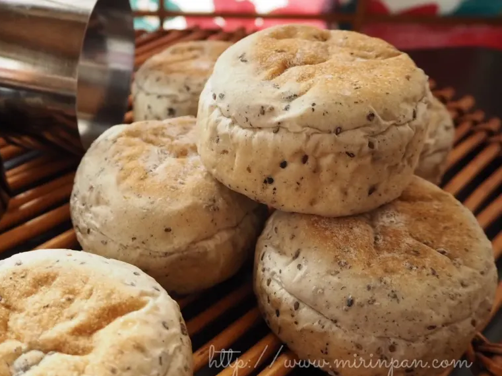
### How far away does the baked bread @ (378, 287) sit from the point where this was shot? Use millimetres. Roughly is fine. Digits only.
292

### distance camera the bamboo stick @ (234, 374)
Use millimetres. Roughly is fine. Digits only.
314

